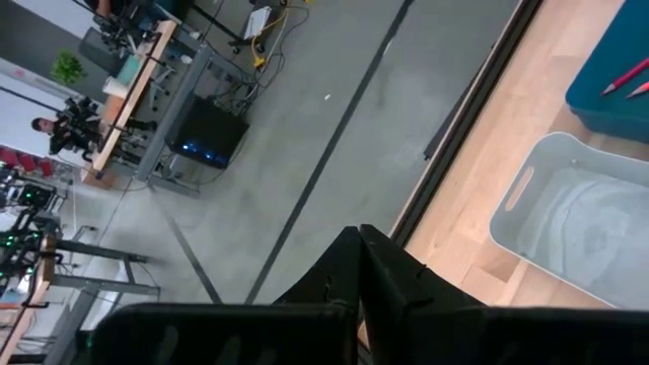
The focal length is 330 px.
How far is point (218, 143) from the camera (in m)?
2.71
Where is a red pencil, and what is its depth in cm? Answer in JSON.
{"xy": [634, 72], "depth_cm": 38.0}
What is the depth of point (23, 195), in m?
4.17
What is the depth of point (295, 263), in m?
1.88
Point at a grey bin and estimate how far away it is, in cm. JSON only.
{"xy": [573, 224], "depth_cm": 37.2}
